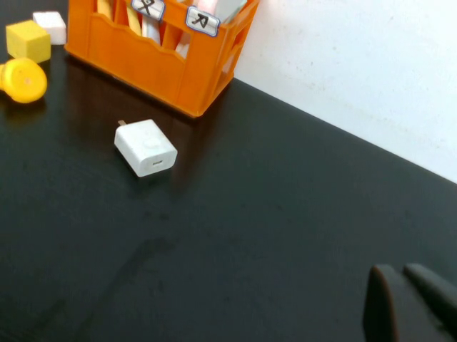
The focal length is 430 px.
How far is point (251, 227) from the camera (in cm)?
46.8
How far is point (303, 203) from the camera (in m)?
0.52
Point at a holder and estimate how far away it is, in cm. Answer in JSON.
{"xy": [143, 60], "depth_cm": 52.7}
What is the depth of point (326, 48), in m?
0.59
